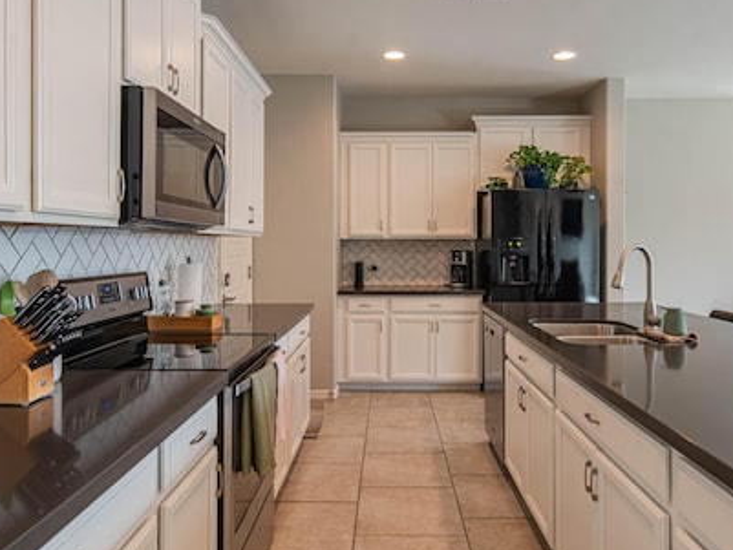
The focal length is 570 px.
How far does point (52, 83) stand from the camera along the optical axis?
138 centimetres

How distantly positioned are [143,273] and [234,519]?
1.16 metres

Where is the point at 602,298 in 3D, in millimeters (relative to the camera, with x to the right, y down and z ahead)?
(2036, 203, 4888)

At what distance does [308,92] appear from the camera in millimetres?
4768

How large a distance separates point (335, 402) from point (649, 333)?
2.96 m

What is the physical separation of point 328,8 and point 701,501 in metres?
3.30

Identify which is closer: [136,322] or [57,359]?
[57,359]

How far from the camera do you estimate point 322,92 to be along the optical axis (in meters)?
4.76

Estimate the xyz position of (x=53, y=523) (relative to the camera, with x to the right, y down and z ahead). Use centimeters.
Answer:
(-43, 34, 80)

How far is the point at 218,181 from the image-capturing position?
2469 millimetres

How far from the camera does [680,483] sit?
112 centimetres

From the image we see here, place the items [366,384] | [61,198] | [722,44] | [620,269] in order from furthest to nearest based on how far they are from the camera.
[366,384] → [722,44] → [620,269] → [61,198]

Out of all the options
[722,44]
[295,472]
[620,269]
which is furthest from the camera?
[722,44]

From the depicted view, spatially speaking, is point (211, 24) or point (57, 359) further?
point (211, 24)

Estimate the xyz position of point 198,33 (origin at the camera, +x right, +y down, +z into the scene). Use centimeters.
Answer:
(-70, -101, 241)

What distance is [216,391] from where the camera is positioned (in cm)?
157

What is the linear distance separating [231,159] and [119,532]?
2173 mm

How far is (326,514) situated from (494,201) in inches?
117

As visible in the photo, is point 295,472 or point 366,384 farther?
point 366,384

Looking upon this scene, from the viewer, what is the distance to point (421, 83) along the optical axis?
16.5ft

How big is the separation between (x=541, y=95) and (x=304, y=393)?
12.3ft

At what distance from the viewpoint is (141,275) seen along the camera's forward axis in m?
2.42

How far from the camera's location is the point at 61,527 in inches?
32.4
